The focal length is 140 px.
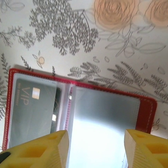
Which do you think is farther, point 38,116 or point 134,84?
point 38,116

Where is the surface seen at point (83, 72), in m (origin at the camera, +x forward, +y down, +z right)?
(0.135, -0.011, 0.000)

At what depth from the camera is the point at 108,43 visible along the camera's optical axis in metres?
0.124

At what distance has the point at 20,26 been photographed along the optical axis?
15.9cm

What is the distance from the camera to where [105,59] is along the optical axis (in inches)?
4.96

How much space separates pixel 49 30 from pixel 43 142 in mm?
114

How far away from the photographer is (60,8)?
13.9 cm

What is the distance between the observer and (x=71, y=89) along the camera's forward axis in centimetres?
14.0

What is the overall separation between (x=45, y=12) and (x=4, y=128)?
14.4cm

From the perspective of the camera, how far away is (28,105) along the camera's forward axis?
0.150 meters

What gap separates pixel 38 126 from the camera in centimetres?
14.9

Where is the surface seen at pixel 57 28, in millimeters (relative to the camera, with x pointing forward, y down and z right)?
(142, -56, -27)

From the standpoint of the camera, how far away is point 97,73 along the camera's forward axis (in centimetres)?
13.0

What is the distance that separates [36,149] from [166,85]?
10.6cm

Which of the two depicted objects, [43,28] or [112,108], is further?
[43,28]

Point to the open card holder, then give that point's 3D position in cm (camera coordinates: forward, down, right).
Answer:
(104, 112), at (13.0, 2.7, 2.0)

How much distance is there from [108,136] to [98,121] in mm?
17
